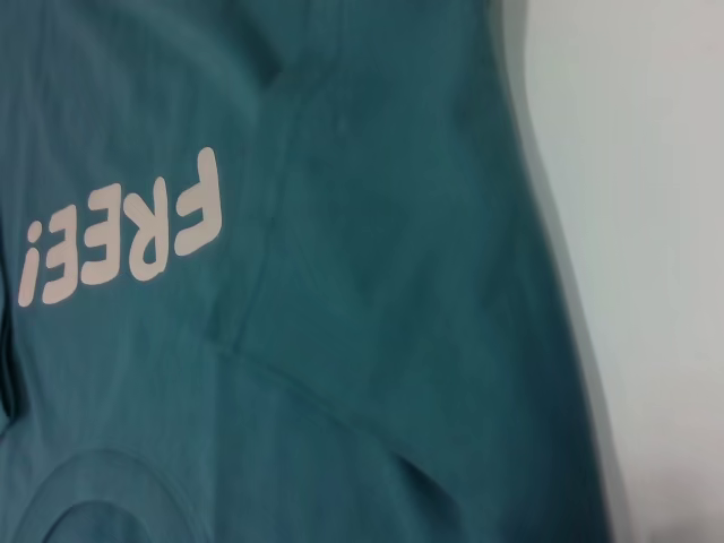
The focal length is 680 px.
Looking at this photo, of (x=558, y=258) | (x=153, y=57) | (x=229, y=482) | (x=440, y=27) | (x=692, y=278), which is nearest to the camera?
(x=692, y=278)

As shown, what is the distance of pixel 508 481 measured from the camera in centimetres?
20.7

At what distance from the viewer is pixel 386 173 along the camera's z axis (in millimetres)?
256

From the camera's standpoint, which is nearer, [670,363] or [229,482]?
[670,363]

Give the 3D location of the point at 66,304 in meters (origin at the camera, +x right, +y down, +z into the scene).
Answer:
(-0.166, 0.017, 0.380)

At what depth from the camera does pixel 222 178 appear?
1.037ft

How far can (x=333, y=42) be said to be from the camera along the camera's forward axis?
285 millimetres

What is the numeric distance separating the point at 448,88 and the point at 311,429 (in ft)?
0.443

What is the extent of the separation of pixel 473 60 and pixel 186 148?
15.9cm

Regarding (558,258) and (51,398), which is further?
(51,398)

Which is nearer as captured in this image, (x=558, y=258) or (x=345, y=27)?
(x=558, y=258)

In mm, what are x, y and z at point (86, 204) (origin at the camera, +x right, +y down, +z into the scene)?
(-157, -39, 384)

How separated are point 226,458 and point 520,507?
131mm

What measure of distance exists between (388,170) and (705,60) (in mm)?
108

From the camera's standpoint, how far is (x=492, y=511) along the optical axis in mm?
208

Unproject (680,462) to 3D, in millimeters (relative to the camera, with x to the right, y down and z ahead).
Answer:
(84, 51, 187)

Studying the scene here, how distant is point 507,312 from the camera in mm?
216

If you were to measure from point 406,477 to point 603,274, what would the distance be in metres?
0.092

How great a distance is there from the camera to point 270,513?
26.5 centimetres

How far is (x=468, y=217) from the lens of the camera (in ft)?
0.754

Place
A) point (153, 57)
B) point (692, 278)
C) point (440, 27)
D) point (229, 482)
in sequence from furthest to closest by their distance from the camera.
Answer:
point (153, 57), point (229, 482), point (440, 27), point (692, 278)

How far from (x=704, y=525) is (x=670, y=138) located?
10.7 centimetres

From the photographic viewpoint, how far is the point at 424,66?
25.2 cm
